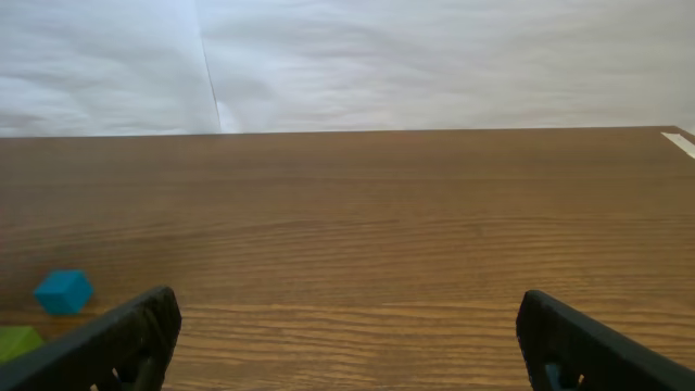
the depth at the white wall at (434, 65)? Use cm. Tell me briefly. -> The depth of the white wall at (434, 65) is 56.4 cm.
I need the actual distance from the white wall at (434, 65) to the blue cube at (63, 291), not the on-screen one. Use cm. Answer in a sentence. -> Taking depth into account, the white wall at (434, 65) and the blue cube at (63, 291) are 54.8 cm apart.
At what distance from the camera does the blue cube at (63, 291) appear? Use cm. Answer in a sentence. -> The picture puts the blue cube at (63, 291) at a depth of 30.0 cm.
Depth comparison between the point at (203, 301) and the point at (33, 194): which is farther? Answer in a sentence. -> For the point at (203, 301) versus the point at (33, 194), the deeper object is the point at (33, 194).
